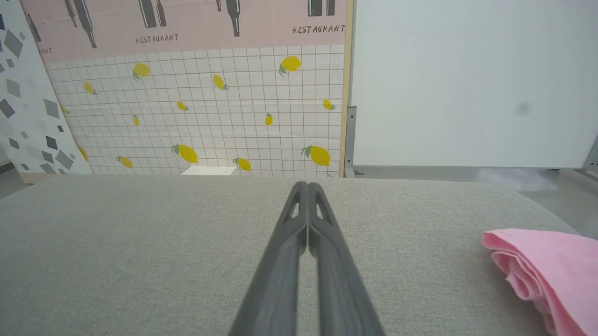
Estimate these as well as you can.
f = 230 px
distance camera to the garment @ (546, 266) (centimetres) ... 18.8
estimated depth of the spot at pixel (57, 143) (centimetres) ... 109.7
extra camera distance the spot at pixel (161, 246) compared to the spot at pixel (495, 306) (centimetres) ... 8.4
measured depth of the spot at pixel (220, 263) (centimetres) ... 26.2
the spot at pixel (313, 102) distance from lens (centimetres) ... 86.1
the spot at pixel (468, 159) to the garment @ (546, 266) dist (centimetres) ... 102.5
